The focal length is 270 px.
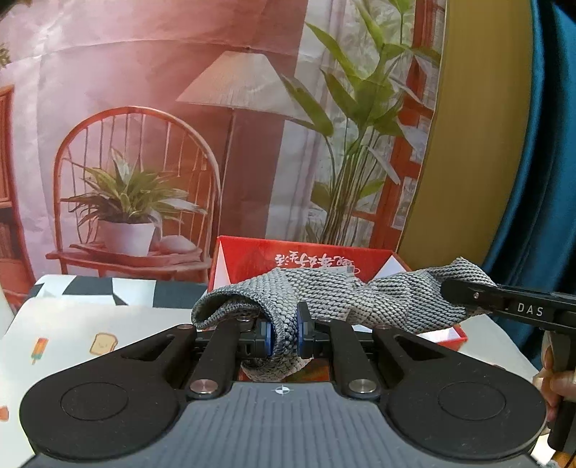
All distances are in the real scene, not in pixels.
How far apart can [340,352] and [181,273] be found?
2.000ft

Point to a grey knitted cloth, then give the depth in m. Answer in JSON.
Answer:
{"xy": [360, 299], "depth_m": 0.167}

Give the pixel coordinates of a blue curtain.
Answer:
[540, 180]

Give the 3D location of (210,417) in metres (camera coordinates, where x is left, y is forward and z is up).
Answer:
(0.016, 0.048, -0.038)

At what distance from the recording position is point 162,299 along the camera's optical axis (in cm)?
43.4

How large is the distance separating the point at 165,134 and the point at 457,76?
73.4cm

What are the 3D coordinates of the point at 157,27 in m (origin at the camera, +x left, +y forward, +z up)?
(0.244, 0.354, 0.418)

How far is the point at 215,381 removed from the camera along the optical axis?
0.06 meters

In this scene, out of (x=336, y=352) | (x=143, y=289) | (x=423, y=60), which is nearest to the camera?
(x=336, y=352)

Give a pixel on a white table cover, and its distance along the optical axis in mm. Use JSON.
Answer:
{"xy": [72, 324], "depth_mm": 318}

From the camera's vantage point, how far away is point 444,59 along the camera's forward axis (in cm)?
49.7

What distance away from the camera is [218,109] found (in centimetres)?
47.2

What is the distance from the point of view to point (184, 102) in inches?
17.63

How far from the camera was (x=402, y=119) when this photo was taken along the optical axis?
564 mm

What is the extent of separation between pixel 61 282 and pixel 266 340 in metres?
0.53

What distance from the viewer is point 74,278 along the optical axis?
1.384 ft

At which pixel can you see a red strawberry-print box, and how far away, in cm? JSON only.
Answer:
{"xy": [317, 256], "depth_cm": 43.5}

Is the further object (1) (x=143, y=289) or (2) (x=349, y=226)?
(2) (x=349, y=226)

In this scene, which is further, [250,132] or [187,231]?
[187,231]

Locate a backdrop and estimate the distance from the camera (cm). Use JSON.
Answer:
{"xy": [144, 108], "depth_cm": 43.0}

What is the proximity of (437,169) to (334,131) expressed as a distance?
316mm

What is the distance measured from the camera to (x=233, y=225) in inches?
23.84
